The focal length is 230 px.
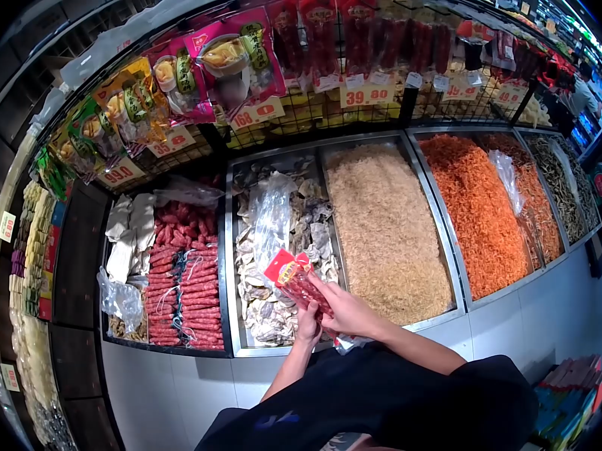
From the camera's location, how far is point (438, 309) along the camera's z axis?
2.089 ft

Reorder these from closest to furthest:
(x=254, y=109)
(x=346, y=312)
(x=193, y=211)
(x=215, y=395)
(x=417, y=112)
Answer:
(x=346, y=312), (x=254, y=109), (x=193, y=211), (x=417, y=112), (x=215, y=395)

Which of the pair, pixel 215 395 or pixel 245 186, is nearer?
pixel 245 186

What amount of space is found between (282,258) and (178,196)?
632 mm

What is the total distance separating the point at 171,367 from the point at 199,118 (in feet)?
7.12

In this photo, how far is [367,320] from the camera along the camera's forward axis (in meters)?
0.40

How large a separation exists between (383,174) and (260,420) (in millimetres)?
745

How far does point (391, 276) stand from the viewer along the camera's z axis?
2.123 ft

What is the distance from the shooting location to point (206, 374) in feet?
4.91

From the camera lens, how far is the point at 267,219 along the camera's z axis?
2.191ft

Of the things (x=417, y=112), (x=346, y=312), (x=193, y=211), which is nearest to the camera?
(x=346, y=312)

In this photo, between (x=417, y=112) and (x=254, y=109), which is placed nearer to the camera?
(x=254, y=109)

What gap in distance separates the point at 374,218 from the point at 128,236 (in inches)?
43.05

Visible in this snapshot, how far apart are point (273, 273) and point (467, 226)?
0.69m

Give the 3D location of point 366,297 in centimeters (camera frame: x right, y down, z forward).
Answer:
(20.8, 23.0, 69.5)

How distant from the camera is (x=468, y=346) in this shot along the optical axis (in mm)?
1257

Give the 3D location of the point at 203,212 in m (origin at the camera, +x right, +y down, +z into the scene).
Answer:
(-0.386, -0.051, 0.863)

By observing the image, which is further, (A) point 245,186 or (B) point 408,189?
(A) point 245,186

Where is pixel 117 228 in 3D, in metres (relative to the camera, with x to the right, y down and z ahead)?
(-0.960, 0.013, 0.934)

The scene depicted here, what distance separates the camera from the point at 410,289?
624mm

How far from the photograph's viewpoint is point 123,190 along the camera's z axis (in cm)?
103.9

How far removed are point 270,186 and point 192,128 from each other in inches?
20.11

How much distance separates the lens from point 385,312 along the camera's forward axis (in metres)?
0.66
